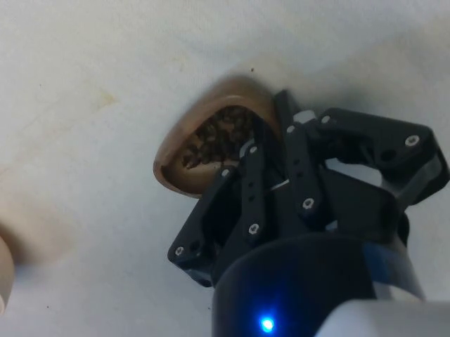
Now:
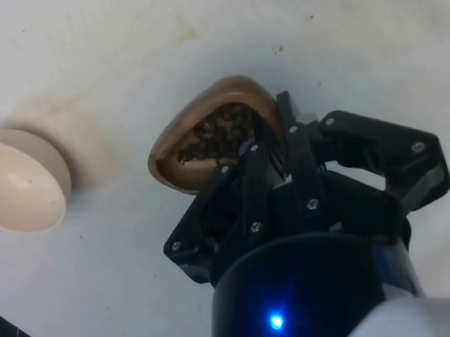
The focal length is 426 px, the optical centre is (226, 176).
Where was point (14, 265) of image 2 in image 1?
out of view
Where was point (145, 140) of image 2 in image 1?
[85, 212]
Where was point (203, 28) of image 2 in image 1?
[117, 91]
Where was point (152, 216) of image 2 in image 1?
[115, 285]
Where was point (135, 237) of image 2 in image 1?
[103, 305]
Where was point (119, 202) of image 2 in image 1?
[75, 273]
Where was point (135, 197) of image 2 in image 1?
[91, 268]
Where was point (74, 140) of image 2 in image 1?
[8, 216]
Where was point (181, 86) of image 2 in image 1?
[109, 156]
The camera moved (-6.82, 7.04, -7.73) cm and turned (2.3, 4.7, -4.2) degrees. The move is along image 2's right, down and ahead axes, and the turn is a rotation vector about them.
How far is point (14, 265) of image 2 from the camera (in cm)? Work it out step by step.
Match in image 1: out of view, so can't triangulate
Depth by eye ≈ 58.3 cm
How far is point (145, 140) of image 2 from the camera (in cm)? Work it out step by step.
Match in image 1: (85, 212)
Lens distortion: small
With the camera's turn undone = (85, 212) rotated by (-2.3, -4.7, 4.2) degrees = (41, 219)
Shift in x = 41 - 145 = -104 px
Pixels from centre = 41 - 226 = -185 px
Depth = (focal length * move right - pixels from centre * move ahead) / shift = (426 * (-6.82) - (-185) * (-7.73)) / (-104) = (-2905.32 - 1430.05) / (-104) = -4335.37 / (-104) = 41.7 cm
